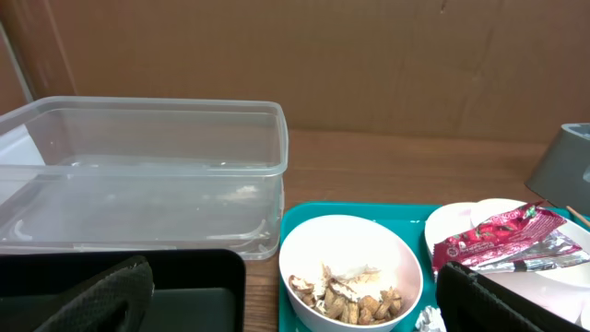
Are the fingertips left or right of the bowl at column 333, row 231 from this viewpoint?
Left
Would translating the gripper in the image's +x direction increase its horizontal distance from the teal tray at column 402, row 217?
No
